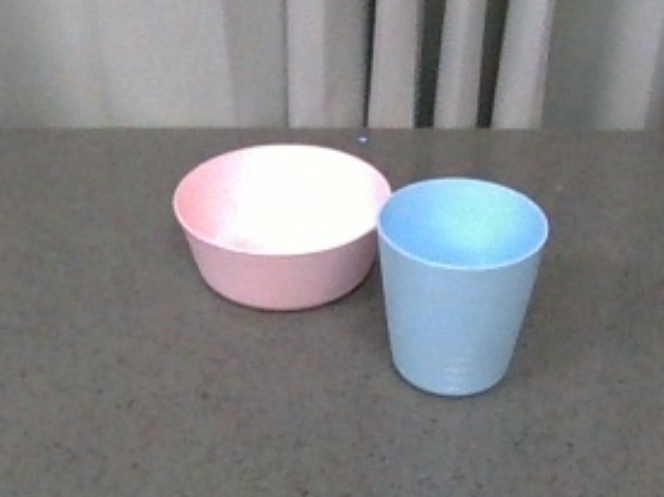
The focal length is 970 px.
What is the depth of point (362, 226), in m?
0.558
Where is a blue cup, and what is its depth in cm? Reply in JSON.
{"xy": [464, 238], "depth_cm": 47.7}
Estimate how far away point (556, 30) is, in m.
0.667
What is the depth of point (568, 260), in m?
0.562
